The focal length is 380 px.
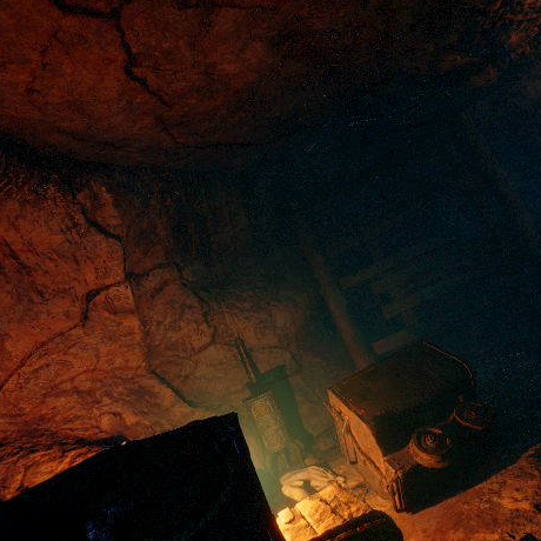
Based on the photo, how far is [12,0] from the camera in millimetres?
2702

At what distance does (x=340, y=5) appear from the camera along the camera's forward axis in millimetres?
3466

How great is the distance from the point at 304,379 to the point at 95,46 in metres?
6.48

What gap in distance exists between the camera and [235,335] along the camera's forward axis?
717cm

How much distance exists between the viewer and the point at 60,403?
5.32 meters

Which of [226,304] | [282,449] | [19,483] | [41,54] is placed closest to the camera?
[41,54]

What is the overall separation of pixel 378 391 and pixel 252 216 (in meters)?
4.46

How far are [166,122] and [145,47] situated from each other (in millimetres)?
1375

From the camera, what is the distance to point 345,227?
734 centimetres

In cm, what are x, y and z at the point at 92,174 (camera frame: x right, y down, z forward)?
(-241, -130, 507)

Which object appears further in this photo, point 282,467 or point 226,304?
point 226,304

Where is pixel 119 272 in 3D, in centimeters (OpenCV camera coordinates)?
(-224, 2, 561)

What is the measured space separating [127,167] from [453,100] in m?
5.36

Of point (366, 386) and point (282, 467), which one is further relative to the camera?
point (282, 467)

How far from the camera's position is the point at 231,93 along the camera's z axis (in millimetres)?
4738

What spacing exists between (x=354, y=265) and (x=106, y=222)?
5.43 m

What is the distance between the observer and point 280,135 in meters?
6.20

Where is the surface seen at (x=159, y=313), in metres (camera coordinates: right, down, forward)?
(-1.97, 0.75, 6.74)

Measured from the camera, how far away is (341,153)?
7.94m

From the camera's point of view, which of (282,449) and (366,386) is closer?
(366,386)

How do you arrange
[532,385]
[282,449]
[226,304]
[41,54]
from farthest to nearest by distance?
[226,304], [282,449], [532,385], [41,54]

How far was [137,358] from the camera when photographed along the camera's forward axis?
6340 mm

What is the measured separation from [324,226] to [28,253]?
5515 millimetres
